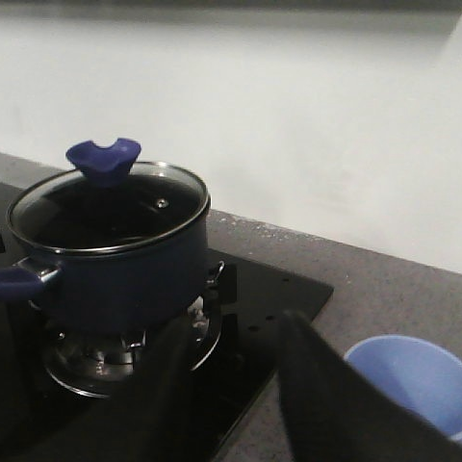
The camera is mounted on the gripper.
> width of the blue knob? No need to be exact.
49 millimetres
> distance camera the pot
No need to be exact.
352 millimetres
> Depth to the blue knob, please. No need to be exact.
394 millimetres
